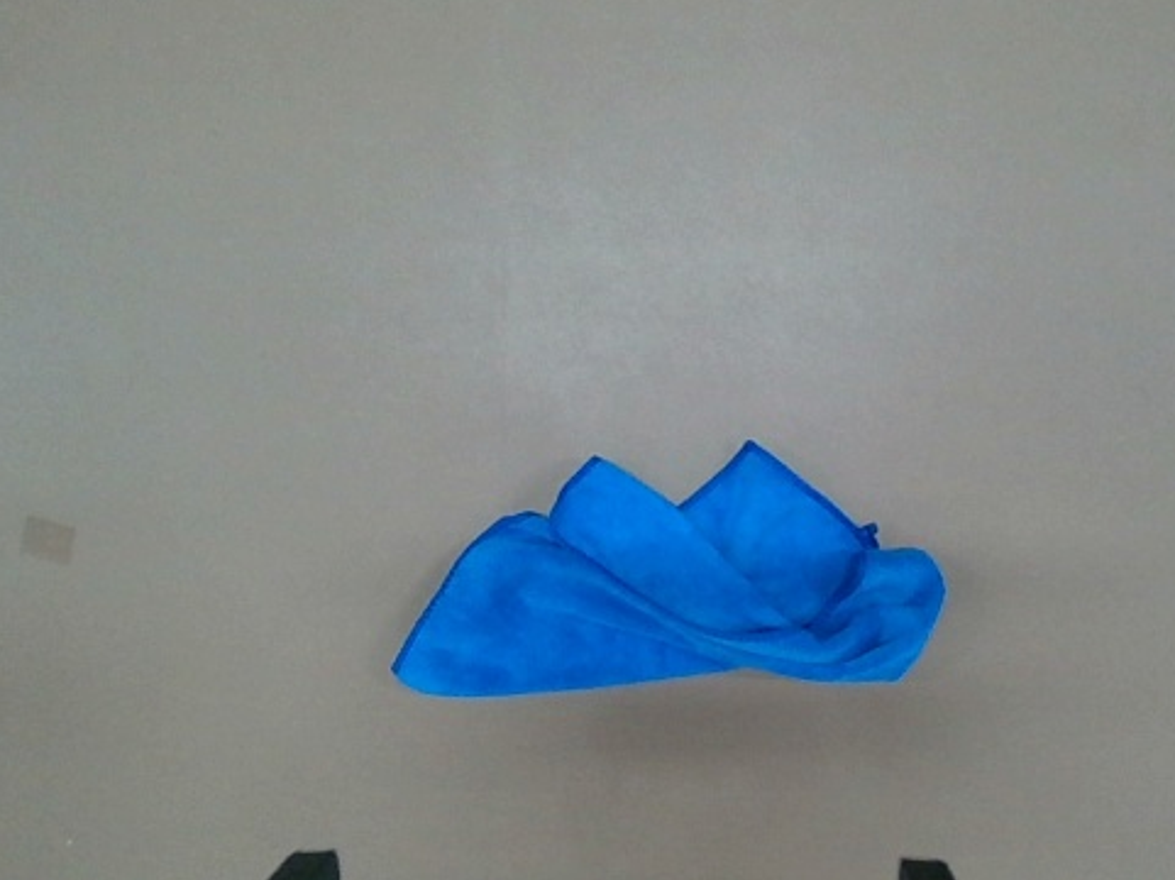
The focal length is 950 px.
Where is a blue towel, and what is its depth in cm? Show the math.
Pixel: (621, 590)
Opposite edges: (447, 575), (930, 558)
Span in pixels = sqrt((930 - 447)**2 + (575 - 558)**2) = 483 px
Physical span ~ 28.0 cm
Depth = focal length * physical span / span in pixels = 950 * 28.0 / 483 = 55.1 cm
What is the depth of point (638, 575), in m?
0.547
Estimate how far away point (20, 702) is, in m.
0.581
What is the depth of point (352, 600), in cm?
57.1
